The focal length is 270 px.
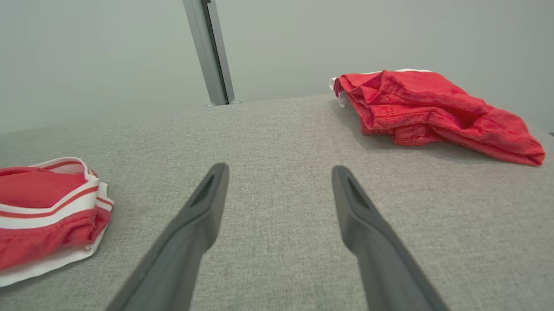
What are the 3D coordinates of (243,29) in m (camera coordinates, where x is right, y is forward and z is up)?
(-0.074, 0.576, 0.278)

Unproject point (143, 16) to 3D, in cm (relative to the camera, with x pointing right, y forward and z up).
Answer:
(-28.4, 55.6, 29.6)

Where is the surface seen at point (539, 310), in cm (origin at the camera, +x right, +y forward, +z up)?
(13.8, 12.6, -8.2)

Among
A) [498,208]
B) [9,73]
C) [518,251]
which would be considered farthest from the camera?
[9,73]

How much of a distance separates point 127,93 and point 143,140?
437mm

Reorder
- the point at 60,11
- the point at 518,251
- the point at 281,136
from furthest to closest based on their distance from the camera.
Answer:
the point at 60,11 > the point at 281,136 > the point at 518,251

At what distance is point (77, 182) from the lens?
0.192 m

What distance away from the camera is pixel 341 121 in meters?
0.297

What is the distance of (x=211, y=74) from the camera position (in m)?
0.635

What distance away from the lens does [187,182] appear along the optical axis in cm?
23.1

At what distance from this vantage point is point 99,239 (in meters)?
0.184

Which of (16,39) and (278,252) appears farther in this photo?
(16,39)

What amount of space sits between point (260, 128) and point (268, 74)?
0.372 meters

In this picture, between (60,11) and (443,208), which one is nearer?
(443,208)

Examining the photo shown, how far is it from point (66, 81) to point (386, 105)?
74.7cm

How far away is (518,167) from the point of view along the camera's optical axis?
0.211 metres

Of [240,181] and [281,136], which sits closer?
[240,181]

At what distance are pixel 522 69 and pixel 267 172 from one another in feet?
2.534

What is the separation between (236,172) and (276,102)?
17.8 cm

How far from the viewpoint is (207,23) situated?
1.896 ft

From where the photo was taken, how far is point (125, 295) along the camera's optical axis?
0.189 ft

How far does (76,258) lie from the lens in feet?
0.568

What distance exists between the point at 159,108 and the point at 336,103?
0.509m
